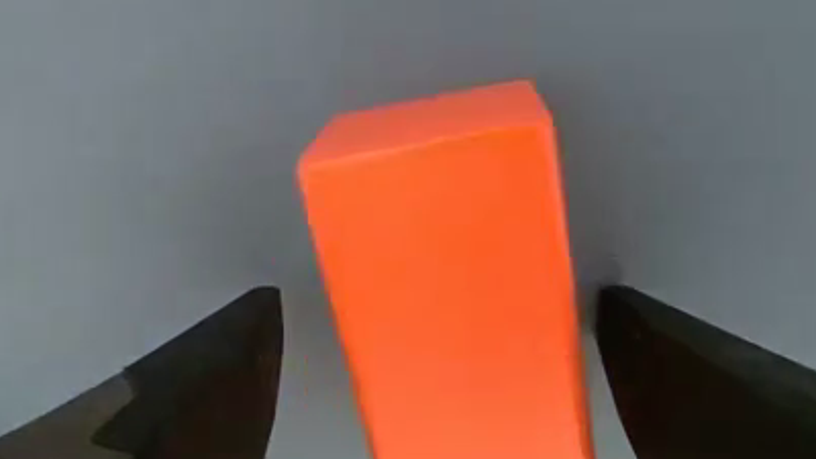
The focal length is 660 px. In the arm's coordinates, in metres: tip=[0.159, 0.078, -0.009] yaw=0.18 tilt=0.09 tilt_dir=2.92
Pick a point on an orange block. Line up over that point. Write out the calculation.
Orange block: pixel (457, 313)
Spot straight below the gripper: (439, 321)
Gap right in the picture: about 0.002 m
Gap up in the picture: about 0.013 m
Picture right, in the arm's axes = (cos(yaw), sin(yaw)) = (cos(0.18), sin(0.18)) = (0.984, 0.179)
Picture up, in the arm's axes = (-sin(yaw), cos(yaw)) = (-0.179, 0.984)
Move = gap right * picture right + gap up * picture up = 0.002 * (0.984, 0.179) + 0.013 * (-0.179, 0.984) = (0.000, 0.013) m
Goal = tip + move = (0.159, 0.078) + (0.000, 0.013) = (0.159, 0.091) m
Distance to move = sqrt(0.000^2 + 0.013^2) = 0.013 m
Lined up before moving (within 0.02 m)? 0.013 < 0.02, so yes
